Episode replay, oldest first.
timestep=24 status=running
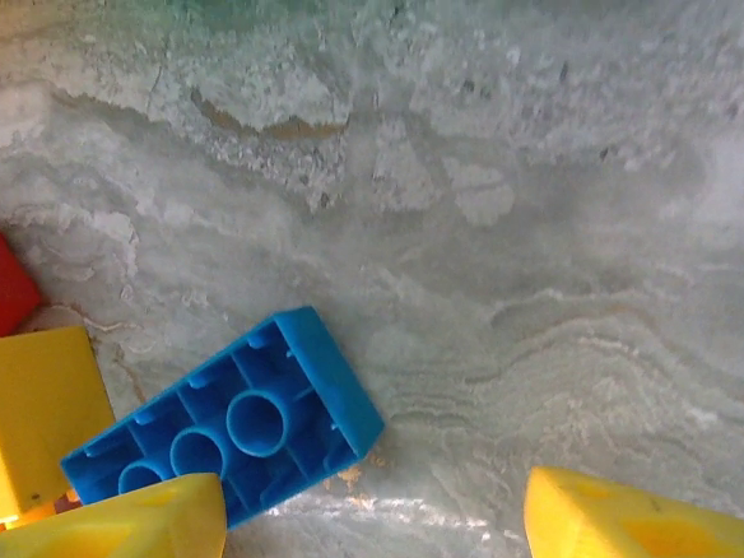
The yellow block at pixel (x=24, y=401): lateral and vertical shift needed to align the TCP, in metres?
Adjust 0.079 m to the left and 0.005 m up.
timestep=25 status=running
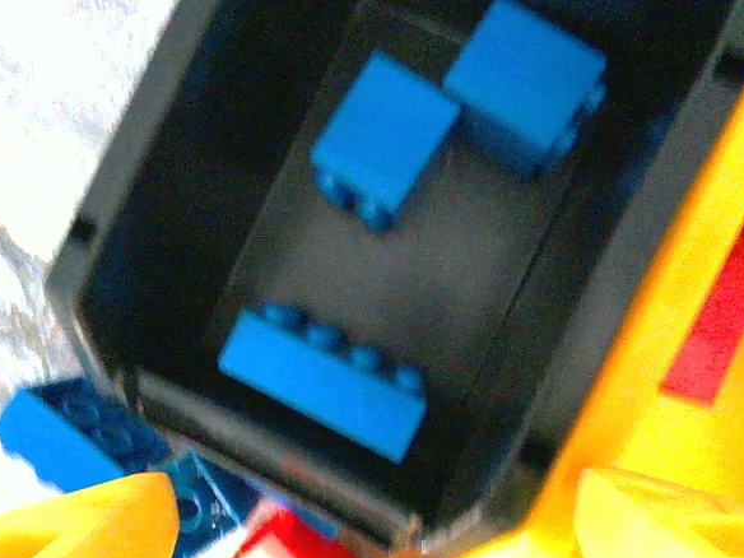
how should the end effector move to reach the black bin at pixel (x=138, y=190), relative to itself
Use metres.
Head 0.055 m to the left, 0.047 m up and 0.048 m forward.
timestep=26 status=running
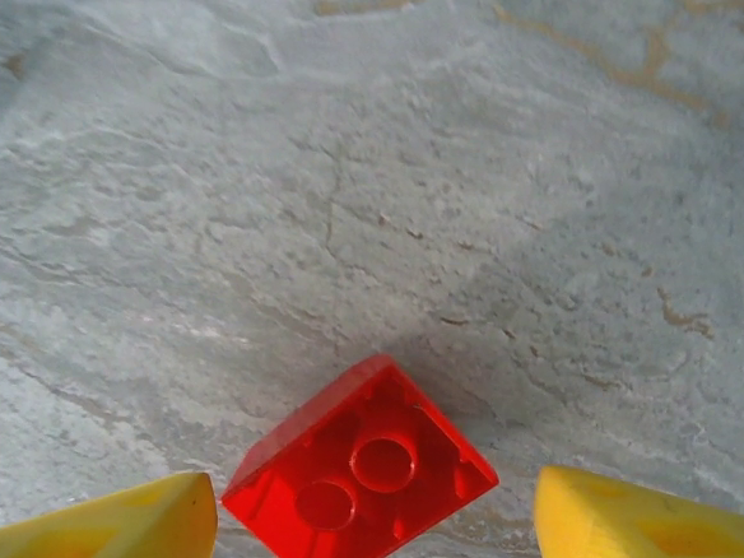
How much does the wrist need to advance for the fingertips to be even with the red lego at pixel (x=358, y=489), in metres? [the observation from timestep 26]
That'd be 0.006 m.
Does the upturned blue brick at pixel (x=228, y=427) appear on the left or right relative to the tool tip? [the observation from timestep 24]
Left, that's it.
